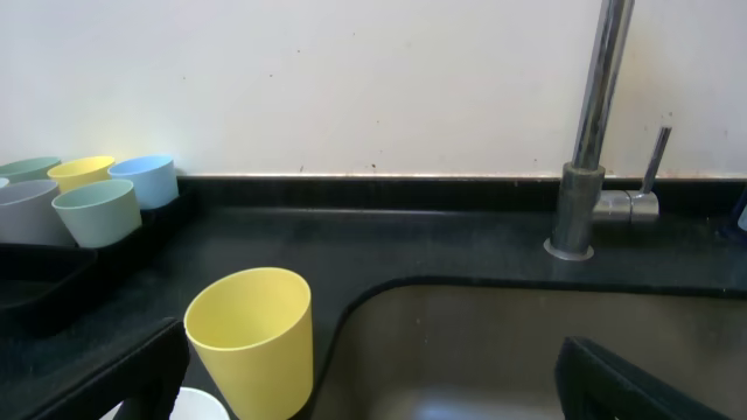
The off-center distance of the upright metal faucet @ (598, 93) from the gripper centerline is 194mm right.
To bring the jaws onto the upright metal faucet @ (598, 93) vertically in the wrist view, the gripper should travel 11mm up.
